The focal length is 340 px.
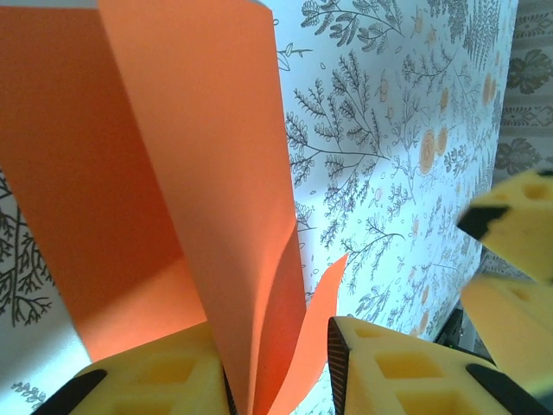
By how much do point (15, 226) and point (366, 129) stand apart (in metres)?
0.176

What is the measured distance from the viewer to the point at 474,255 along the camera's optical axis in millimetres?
562

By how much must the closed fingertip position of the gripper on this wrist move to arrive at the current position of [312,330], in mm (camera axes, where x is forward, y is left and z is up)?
(94, -17, -34)

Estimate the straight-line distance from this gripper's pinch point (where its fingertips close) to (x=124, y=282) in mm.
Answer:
51

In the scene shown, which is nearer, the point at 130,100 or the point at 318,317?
the point at 130,100

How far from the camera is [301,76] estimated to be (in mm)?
149

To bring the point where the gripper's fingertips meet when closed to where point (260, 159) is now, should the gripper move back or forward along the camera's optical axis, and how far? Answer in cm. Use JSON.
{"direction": "forward", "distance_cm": 3.9}

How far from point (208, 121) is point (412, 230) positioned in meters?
0.240

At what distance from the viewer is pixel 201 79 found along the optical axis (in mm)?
104

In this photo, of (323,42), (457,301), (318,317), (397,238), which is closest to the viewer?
(323,42)

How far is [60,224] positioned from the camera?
86 mm

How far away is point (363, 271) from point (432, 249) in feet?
0.532

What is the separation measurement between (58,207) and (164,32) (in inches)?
2.17

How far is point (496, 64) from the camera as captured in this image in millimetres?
444

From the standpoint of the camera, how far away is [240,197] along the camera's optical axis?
124 millimetres

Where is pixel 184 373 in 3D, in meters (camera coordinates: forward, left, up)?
(0.068, 0.019, -0.034)

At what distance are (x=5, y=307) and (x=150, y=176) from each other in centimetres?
4.8

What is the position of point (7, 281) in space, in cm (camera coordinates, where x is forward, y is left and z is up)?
(8.0, 6.5, -1.8)

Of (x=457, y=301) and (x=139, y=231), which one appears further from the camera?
(x=457, y=301)

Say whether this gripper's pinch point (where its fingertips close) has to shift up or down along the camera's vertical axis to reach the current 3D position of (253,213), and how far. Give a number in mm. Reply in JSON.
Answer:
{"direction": "up", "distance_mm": 32}

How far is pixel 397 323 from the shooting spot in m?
0.308

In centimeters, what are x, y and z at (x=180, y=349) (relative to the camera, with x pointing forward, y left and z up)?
(7.1, 2.1, -3.0)

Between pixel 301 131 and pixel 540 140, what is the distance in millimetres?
598

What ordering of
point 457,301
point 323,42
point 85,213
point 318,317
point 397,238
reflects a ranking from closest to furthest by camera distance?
point 85,213
point 323,42
point 318,317
point 397,238
point 457,301

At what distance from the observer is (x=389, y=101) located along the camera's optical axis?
0.720 ft

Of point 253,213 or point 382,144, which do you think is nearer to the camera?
point 253,213

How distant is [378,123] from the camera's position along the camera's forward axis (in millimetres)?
213
